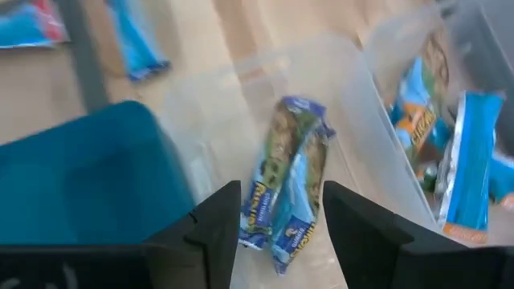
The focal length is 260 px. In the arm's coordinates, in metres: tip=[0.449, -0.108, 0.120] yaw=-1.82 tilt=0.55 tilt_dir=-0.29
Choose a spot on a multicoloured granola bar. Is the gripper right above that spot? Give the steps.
Multicoloured granola bar: at (291, 173)
Spot straight below the gripper: (267, 192)
Error right in the image ≈ 0.020 m
Error up in the image ≈ 0.015 m
Image right, in the arm's axes = (cos(yaw), sin(yaw)) = (cos(-1.82), sin(-1.82)) = (-0.247, -0.969)
Image up, in the arm's axes = (-sin(yaw), cos(yaw)) = (0.969, -0.247)
Move = error right · image right + error up · image up = 0.020 · (-0.247, -0.969) + 0.015 · (0.969, -0.247) = (0.010, -0.023) m
Goal = tip + move = (0.449, -0.108) + (0.010, -0.023) = (0.459, -0.131) m
Distance to move = √(0.010² + (-0.023)²) = 0.025 m
Lined up (within 0.02 m)? 0.025 ≥ 0.02, so no
